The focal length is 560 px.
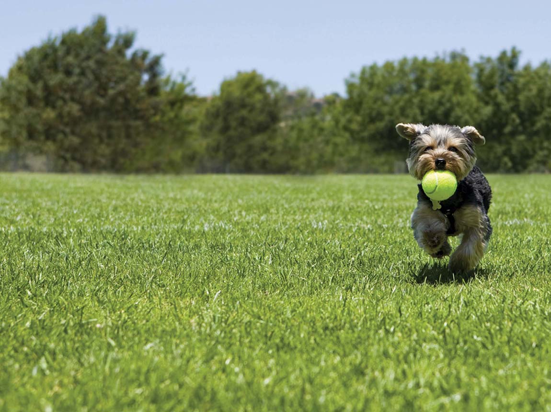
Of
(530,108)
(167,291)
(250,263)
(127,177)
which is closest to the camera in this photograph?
(167,291)

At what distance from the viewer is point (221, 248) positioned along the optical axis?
6703 mm

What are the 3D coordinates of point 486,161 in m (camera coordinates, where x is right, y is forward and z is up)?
(24.14, 63.66, 5.08)

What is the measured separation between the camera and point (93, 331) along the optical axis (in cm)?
380

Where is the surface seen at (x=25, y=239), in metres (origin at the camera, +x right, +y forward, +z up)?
(-3.23, 7.18, -0.43)

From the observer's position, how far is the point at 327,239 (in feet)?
24.3

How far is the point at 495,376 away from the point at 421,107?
62030mm

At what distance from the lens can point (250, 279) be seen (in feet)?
17.2

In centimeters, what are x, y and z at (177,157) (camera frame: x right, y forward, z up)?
(-1098, 6253, 548)

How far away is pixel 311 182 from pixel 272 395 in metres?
24.0

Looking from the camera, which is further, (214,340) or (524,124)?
(524,124)

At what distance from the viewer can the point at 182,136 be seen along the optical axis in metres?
63.4

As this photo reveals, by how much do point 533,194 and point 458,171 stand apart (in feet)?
43.4

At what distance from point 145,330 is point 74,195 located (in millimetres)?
11844

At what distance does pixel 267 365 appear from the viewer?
3191mm

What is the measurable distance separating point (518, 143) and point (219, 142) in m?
34.3

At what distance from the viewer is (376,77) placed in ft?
218

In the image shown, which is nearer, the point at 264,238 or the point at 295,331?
the point at 295,331

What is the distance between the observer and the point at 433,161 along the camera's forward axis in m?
5.26

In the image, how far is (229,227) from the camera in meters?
8.34

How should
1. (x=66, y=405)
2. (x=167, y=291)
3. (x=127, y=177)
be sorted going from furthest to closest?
(x=127, y=177), (x=167, y=291), (x=66, y=405)

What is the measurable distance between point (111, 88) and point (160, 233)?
47.1 m

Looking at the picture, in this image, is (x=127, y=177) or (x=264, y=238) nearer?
(x=264, y=238)
